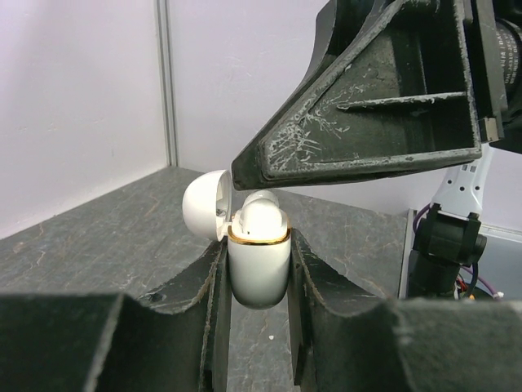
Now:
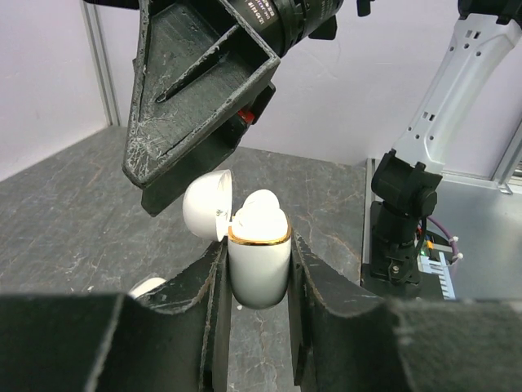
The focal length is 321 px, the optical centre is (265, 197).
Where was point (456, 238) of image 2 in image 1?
[501, 294]
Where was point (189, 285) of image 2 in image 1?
on the gripper
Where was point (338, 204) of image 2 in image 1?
[376, 250]
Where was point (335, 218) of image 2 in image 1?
[372, 263]
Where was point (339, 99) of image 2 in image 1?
hidden
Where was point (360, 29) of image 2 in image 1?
hidden
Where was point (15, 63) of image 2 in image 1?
[103, 111]
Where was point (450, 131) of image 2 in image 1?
[487, 181]
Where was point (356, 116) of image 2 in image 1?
hidden
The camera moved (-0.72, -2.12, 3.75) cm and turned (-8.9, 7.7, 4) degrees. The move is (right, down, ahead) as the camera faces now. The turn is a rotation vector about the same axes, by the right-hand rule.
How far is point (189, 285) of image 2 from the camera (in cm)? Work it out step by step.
Same point in image 1: it moves with the camera, so can't triangulate
Depth ≈ 8.5 cm
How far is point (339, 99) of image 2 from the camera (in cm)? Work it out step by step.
Same point in image 1: hidden, so can't triangulate
Depth ≈ 73.6 cm
